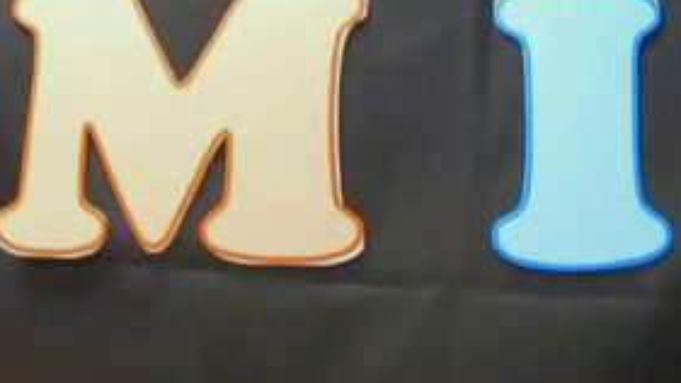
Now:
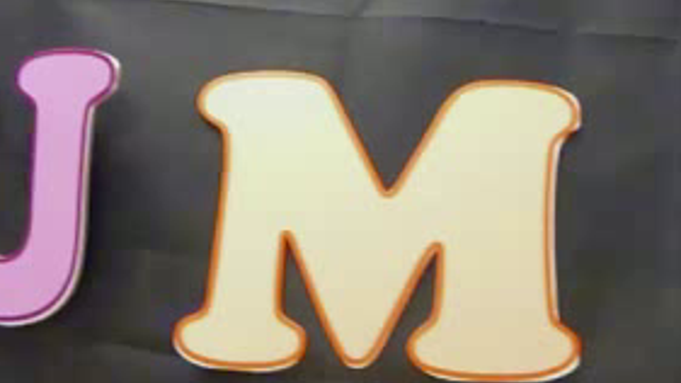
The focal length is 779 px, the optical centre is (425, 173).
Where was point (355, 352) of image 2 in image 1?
[151, 237]
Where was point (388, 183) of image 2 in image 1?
[182, 74]
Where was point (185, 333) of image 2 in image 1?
[1, 223]
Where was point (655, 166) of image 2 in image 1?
[442, 53]
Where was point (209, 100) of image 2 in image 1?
[22, 5]
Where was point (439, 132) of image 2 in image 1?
[230, 25]
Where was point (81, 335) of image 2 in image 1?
out of view
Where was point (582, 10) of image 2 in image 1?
out of view
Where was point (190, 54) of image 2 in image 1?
out of view
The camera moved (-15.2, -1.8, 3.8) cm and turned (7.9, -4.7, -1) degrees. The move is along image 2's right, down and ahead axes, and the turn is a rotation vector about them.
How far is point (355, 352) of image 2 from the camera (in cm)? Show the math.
Same point in image 1: (151, 237)
Lens distortion: too large to triangulate
Depth ≈ 71.4 cm
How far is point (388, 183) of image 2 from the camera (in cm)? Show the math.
Same point in image 1: (182, 74)
Lens distortion: too large to triangulate
Depth ≈ 75.5 cm
